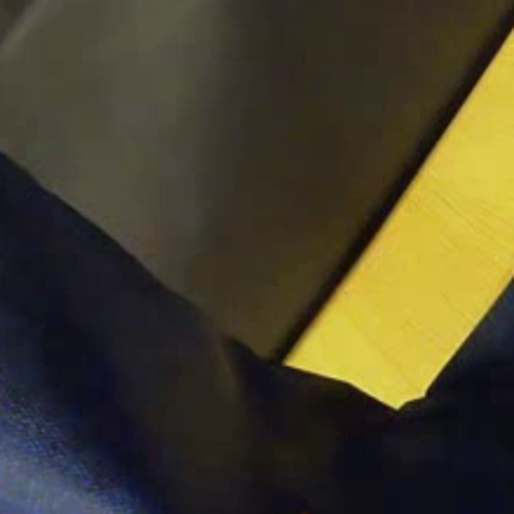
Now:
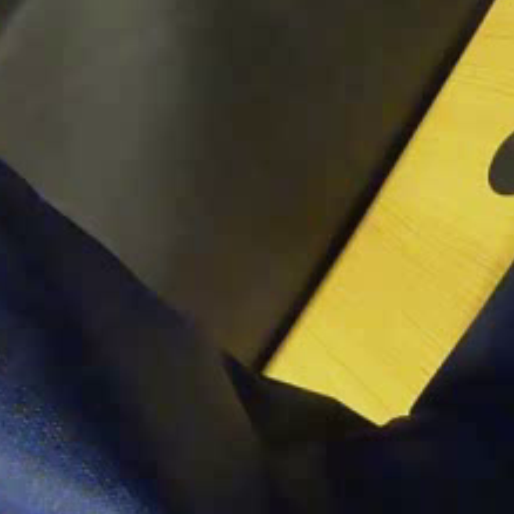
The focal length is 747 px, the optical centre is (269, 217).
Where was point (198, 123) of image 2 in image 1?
[239, 91]
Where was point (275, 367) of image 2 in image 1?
[302, 346]
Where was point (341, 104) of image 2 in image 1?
[385, 78]
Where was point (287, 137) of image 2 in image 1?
[329, 109]
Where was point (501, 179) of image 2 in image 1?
out of view
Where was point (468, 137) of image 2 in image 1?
out of view
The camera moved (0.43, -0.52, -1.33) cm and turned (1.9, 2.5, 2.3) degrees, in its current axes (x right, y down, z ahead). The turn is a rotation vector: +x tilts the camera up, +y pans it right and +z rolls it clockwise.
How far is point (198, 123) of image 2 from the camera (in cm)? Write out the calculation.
In image 1: (239, 91)
Lens distortion: too large to triangulate
Estimated depth ≈ 58.1 cm
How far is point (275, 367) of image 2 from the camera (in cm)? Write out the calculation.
In image 1: (302, 346)
Lens distortion: too large to triangulate
Estimated depth ≈ 64.9 cm
